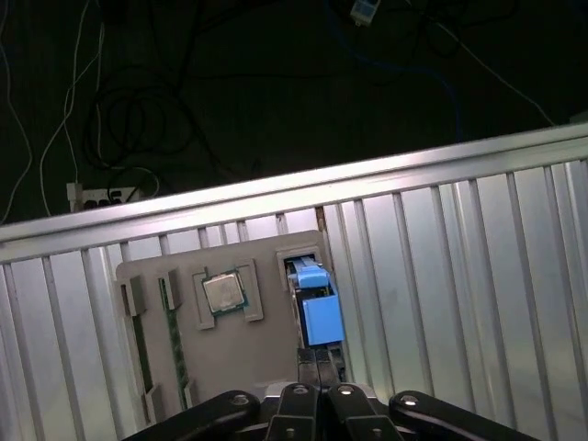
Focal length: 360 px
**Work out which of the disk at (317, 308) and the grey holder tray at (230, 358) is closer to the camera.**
The disk.

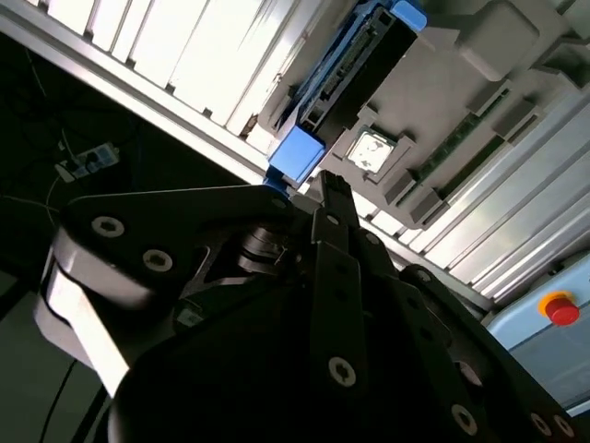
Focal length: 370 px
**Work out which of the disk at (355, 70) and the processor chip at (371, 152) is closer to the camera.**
The disk.

